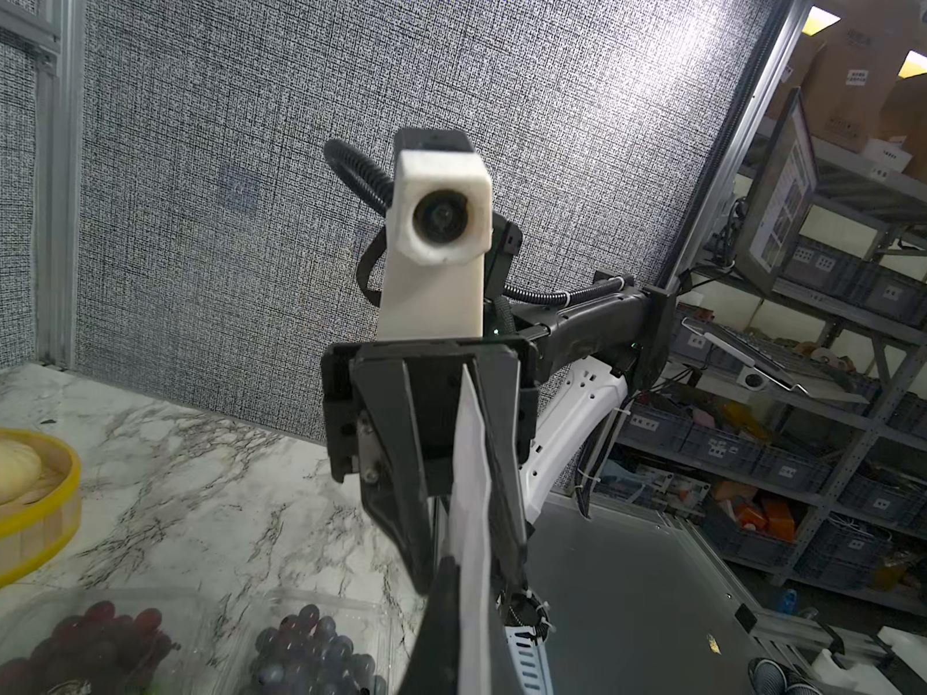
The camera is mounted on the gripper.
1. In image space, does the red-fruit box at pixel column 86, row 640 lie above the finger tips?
No.
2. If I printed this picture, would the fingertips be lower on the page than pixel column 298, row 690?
No.
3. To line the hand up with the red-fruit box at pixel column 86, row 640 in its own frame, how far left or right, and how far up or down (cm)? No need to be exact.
Move 26 cm left and 20 cm down.
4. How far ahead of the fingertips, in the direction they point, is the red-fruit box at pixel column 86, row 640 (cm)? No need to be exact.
Something like 9 cm.
